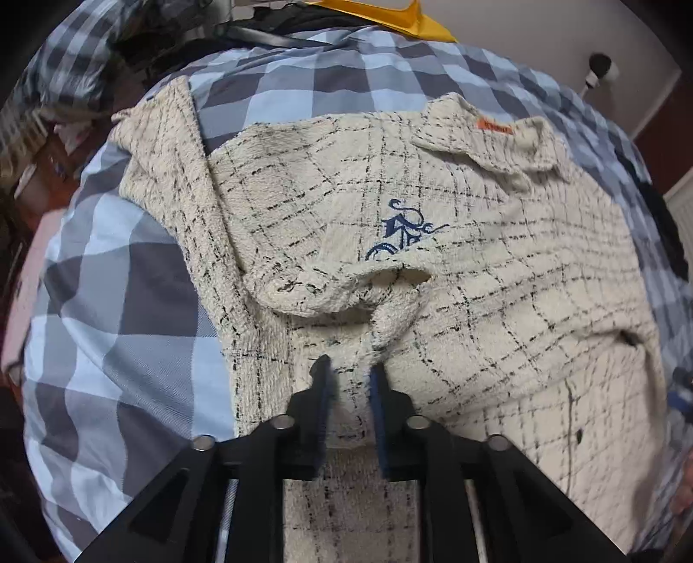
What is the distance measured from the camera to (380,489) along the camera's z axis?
0.416ft

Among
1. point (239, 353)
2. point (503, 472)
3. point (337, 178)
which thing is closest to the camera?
point (503, 472)

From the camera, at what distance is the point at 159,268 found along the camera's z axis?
17.0 centimetres

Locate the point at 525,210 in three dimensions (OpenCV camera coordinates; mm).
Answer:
(165, -85, 205)

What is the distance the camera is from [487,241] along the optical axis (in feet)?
0.592

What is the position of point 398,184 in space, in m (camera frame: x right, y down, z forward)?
(0.039, -0.096, 0.205)

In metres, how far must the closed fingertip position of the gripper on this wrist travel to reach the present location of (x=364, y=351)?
0.018

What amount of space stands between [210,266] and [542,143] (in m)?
0.376

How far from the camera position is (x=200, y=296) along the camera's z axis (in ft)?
0.489

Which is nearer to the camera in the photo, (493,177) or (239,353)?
(239,353)

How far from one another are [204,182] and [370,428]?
0.202 meters

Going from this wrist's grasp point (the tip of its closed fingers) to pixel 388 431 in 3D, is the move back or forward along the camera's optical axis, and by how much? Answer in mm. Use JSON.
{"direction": "back", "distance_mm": 51}

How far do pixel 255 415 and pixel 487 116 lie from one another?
43.3 cm

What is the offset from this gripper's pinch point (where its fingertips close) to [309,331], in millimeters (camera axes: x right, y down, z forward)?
(-24, -16, 24)

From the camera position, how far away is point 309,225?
0.626 ft

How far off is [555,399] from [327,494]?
0.184 meters

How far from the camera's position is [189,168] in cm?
16.7

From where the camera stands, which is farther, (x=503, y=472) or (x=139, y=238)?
(x=139, y=238)

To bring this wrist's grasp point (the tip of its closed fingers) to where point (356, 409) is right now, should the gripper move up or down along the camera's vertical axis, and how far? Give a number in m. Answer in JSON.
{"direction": "down", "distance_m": 0.024}

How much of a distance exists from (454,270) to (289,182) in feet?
0.468

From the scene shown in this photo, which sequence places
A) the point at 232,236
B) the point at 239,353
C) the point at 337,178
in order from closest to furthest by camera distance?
the point at 239,353 < the point at 232,236 < the point at 337,178

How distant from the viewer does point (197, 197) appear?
15.9cm

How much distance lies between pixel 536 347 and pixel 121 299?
0.323m

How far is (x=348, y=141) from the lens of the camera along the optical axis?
0.708 ft

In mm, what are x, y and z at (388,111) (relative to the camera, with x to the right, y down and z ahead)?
(42, -217, 251)

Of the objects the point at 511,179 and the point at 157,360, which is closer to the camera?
the point at 157,360

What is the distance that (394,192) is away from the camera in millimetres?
203
